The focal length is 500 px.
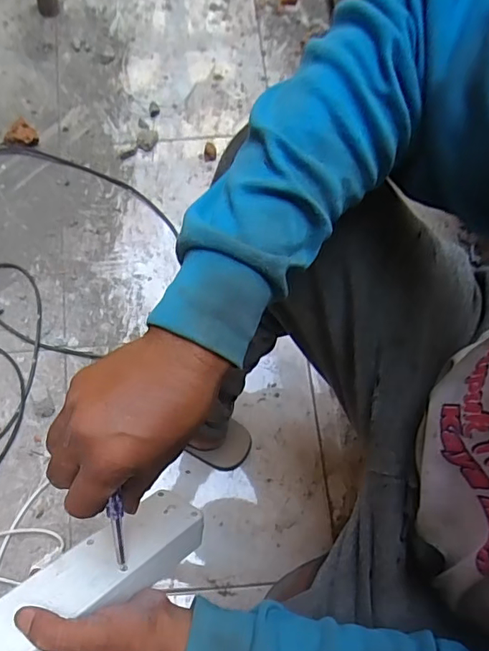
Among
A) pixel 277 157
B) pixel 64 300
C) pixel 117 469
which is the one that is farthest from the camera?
pixel 64 300

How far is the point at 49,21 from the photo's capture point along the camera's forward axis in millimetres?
1090

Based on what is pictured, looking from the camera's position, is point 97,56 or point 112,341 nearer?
point 112,341

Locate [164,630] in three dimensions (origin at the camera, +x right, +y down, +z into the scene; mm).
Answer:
(-55, 216, 312)

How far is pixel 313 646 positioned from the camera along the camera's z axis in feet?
1.088

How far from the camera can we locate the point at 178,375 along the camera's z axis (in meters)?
0.277

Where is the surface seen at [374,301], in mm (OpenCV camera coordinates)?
(103, -14, 439)

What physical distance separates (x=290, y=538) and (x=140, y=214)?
60.8cm

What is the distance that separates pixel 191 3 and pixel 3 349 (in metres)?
0.807

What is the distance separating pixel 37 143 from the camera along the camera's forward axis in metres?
0.952

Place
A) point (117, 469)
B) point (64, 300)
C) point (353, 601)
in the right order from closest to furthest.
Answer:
point (117, 469) < point (353, 601) < point (64, 300)

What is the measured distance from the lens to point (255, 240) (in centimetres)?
29.6

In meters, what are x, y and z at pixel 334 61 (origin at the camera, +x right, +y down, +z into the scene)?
(0.045, -0.138, 0.315)

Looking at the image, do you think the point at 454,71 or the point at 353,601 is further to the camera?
the point at 353,601

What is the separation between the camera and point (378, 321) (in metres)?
0.443

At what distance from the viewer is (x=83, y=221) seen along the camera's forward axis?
0.896 m

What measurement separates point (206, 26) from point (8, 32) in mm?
394

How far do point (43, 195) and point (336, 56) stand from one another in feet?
2.392

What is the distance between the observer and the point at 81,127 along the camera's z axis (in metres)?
0.986

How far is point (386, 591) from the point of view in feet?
1.336

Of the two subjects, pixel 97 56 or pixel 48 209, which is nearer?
pixel 48 209

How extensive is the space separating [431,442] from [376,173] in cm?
19.3

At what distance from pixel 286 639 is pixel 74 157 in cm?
88.4
